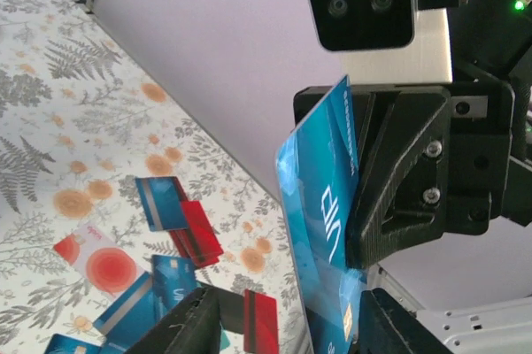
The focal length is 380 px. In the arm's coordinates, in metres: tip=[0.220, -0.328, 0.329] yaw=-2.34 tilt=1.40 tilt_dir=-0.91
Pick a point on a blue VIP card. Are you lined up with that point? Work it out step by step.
Blue VIP card: pixel (317, 154)
Where the gripper would land if lowered straight down: (291, 309)
Gap right in the picture ≈ -0.014 m (measured parallel to the ground, though from here the point appears right of the landing spot)
Gap up in the picture ≈ 0.021 m
Picture right, in the arm's axes = (cos(yaw), sin(yaw)) = (cos(-2.34), sin(-2.34)) = (-0.696, -0.718)
Picture up, in the arm's axes = (-sin(yaw), cos(yaw)) = (0.718, -0.696)
Move = gap right × picture right + gap up × picture up = -0.014 × (-0.696, -0.718) + 0.021 × (0.718, -0.696) = (0.025, -0.005) m
New position = tip + move = (0.220, -0.328) + (0.025, -0.005) = (0.245, -0.333) m
Length of the move = √(0.025² + (-0.005)²) = 0.025 m
Lined up (within 0.02 m)? 0.025 ≥ 0.02, so no
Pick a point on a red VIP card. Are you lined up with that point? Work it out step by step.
Red VIP card: pixel (259, 304)
Where the gripper would land if lowered straight down: (291, 309)
Gap right in the picture ≈ 0.191 m (measured parallel to the ground, though from here the point appears left of the landing spot)
Gap up in the picture ≈ 0.244 m
Picture right, in the arm's axes = (cos(yaw), sin(yaw)) = (cos(-2.34), sin(-2.34)) = (-0.696, -0.718)
Picture up, in the arm's axes = (-sin(yaw), cos(yaw)) = (0.718, -0.696)
Move = gap right × picture right + gap up × picture up = 0.191 × (-0.696, -0.718) + 0.244 × (0.718, -0.696) = (0.042, -0.307) m
New position = tip + move = (0.220, -0.328) + (0.042, -0.307) = (0.262, -0.635) m
Length of the move = √(0.042² + (-0.307)²) = 0.310 m
Lined up (within 0.02 m)? 0.310 ≥ 0.02, so no
